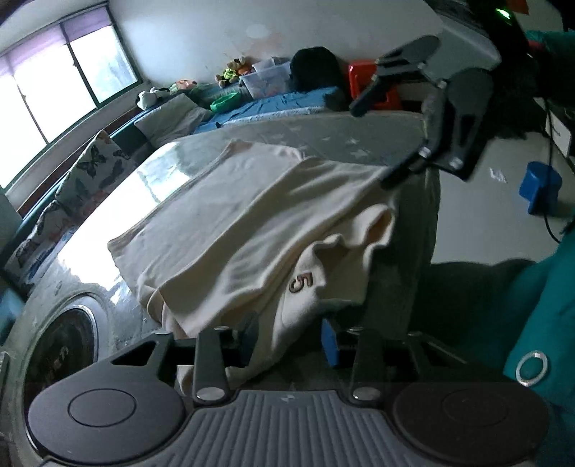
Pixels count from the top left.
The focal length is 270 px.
Q1. Tell me the distance from the viewpoint to the spot at pixel <189, 140>.
A1. About 59.5 cm.

Q2. Which sits closer to the camera, the spot at pixel <127, 330> or the point located at <323, 133>, in this frame?
A2. The spot at pixel <127, 330>.

Q3. What depth does the camera see the cream garment located at <230, 230> at?
A3. About 24.5 cm.

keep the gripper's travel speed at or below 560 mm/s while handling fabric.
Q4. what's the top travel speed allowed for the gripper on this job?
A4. 560 mm/s

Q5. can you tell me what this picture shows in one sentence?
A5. a cream garment is spread out and partly folded on a dark table, with a black gripper in front and another robot arm reaching in from the upper right.

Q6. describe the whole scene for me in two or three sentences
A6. a rumpled cream garment lies on a dark, shiny table, seen from just behind a black two-fingered gripper. another black robot arm reaches in from the upper right, and there's teal fabric along the right side. behind the table are a window, a patterned cushion and a jumble of toys and containers.

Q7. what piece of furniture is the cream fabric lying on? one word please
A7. table

